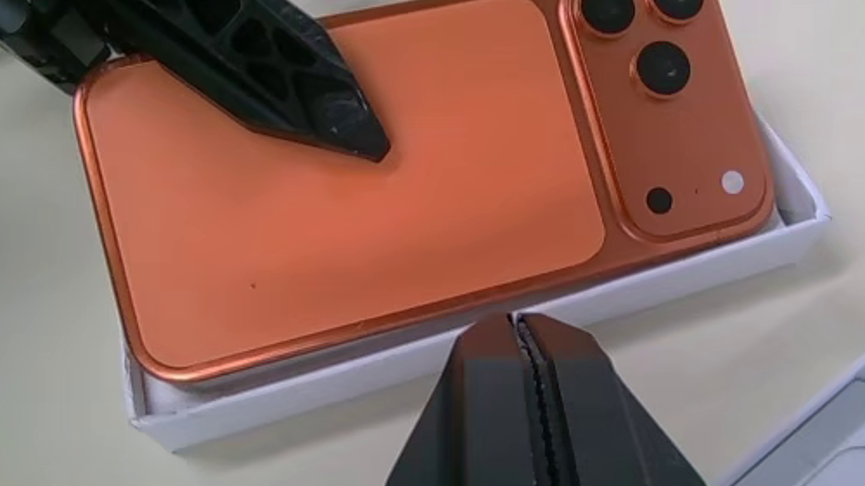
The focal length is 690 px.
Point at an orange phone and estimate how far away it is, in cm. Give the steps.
Pixel: (564, 113)
Endpoints: (103, 235), (741, 80)
Size in the image = √((741 - 103)² + (235 - 80)²) = 657 px
Physical size ≈ 16.4 cm
Depth = focal length · physical size / size in the image = 690 · 16.4 / 657 = 17.2 cm
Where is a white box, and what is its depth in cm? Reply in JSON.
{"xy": [180, 415], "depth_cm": 16.0}
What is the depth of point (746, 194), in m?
0.179
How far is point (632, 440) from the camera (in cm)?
6.8
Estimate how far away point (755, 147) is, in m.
0.181
